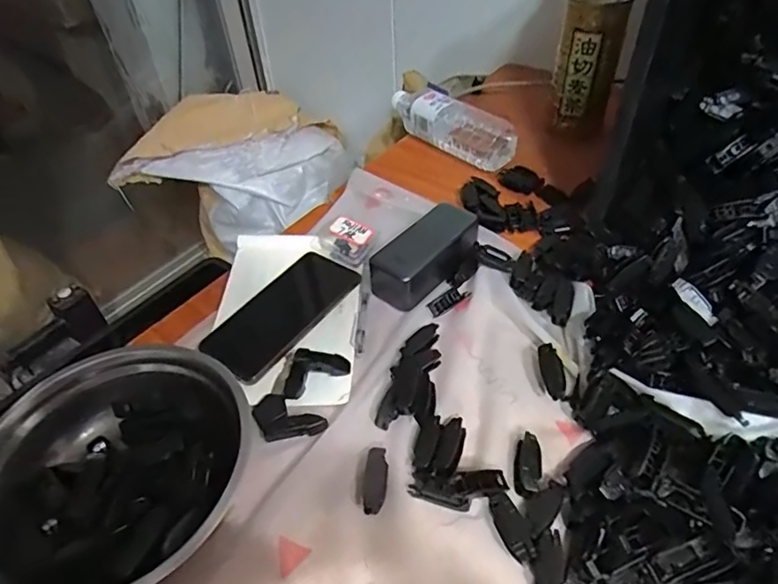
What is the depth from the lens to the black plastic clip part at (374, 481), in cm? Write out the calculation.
Opposite edges: (377, 447), (371, 514)
True size across the line of sight ≈ 5.4 cm
Size in pixels = √((377 − 371)² + (514 − 447)²) = 67 px
Focal length ≈ 530 px
Distance from the camera = focal length × true size / size in pixels = 530 × 5.4 / 67 = 42.7 cm
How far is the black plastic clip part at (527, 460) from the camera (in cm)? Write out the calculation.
Opposite edges: (527, 431), (527, 499)
True size across the line of sight ≈ 5.5 cm
Size in pixels = 499 − 431 = 68 px
Distance from the camera = focal length × true size / size in pixels = 530 × 5.5 / 68 = 42.9 cm
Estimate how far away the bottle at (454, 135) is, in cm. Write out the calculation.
Opposite edges: (393, 95), (514, 156)
True size across the line of sight ≈ 19.3 cm
Size in pixels = √((514 − 393)² + (156 − 95)²) = 136 px
Distance from the camera = focal length × true size / size in pixels = 530 × 19.3 / 136 = 75.2 cm
